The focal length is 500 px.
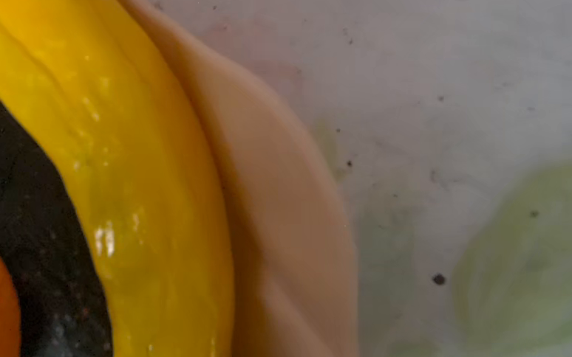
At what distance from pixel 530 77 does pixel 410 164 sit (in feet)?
0.11

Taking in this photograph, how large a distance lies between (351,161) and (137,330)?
0.08 m

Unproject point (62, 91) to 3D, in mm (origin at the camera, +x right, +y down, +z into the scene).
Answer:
(-41, -15, 83)

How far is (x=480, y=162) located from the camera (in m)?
0.14

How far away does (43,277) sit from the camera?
0.376 feet

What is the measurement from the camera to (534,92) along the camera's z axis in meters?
0.13

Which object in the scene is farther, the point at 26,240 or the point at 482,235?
the point at 482,235

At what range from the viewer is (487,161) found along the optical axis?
139mm

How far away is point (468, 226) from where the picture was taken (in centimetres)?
14.2

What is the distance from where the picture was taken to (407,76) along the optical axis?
0.461ft

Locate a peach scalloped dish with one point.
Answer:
[287,265]

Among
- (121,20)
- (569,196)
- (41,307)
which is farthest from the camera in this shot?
(569,196)

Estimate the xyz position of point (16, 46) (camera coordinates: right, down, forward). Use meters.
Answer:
(-0.049, -0.022, 0.081)

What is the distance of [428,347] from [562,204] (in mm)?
47

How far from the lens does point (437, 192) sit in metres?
0.14

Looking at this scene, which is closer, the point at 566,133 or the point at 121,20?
the point at 121,20

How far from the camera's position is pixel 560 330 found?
0.14 m
